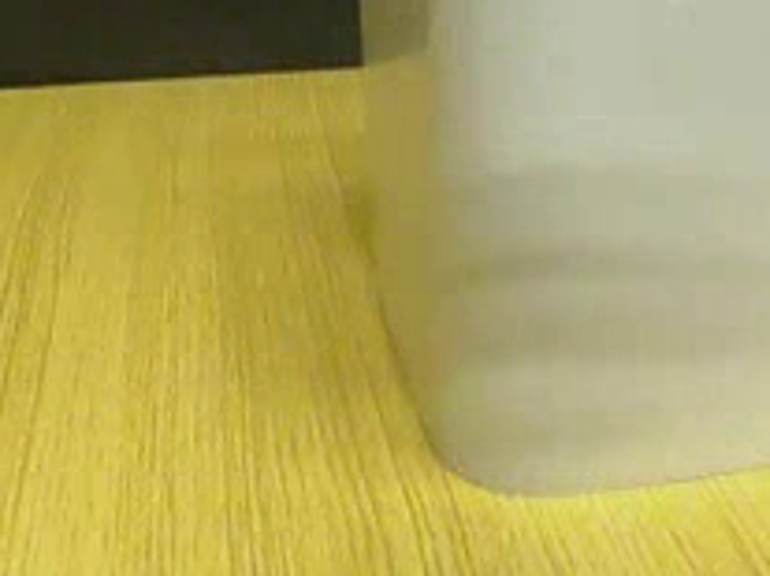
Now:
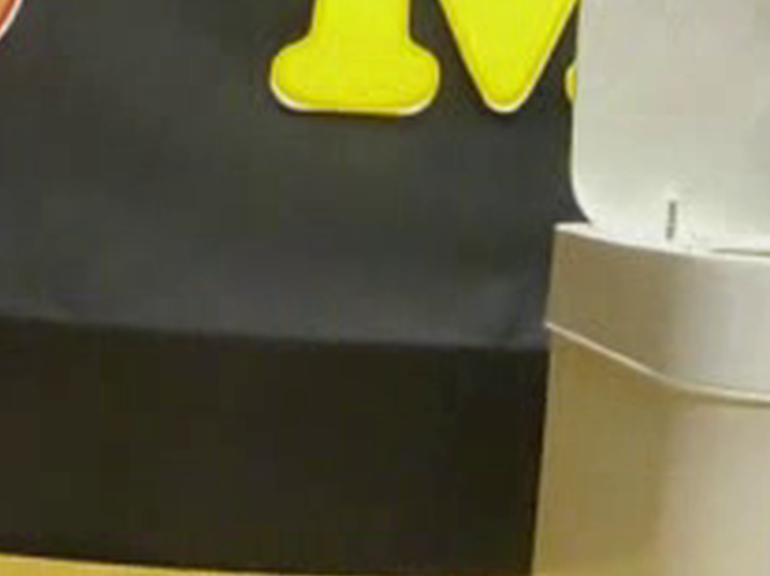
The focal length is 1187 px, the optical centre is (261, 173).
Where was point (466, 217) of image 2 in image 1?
out of view
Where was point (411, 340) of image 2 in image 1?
out of view
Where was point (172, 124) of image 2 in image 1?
out of view
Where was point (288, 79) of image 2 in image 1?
out of view
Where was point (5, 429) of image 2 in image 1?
out of view
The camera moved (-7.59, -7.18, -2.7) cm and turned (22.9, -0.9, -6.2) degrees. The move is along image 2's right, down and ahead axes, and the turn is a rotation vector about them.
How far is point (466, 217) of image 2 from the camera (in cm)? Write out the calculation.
Same point in image 1: out of view, so can't triangulate
Depth by eye ≈ 79.9 cm
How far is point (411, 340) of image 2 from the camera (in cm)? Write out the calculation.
Same point in image 1: out of view, so can't triangulate
Depth by eye ≈ 78.0 cm
